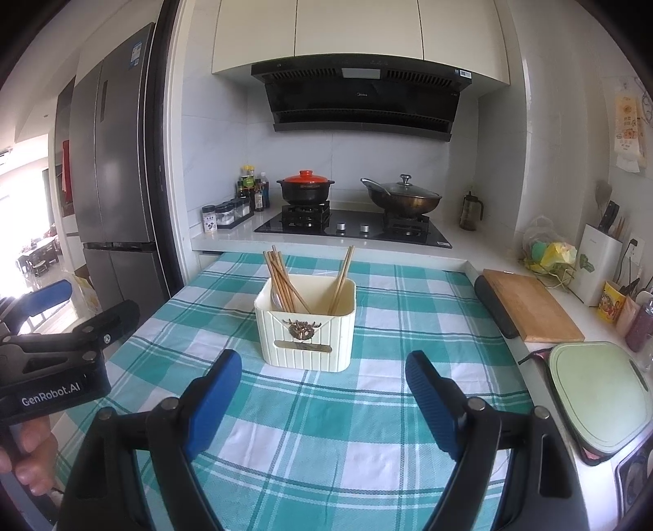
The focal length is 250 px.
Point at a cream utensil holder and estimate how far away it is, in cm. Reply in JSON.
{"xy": [306, 339], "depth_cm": 39.1}
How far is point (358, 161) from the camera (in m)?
1.19
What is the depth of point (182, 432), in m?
0.07
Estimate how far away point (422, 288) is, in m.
0.68
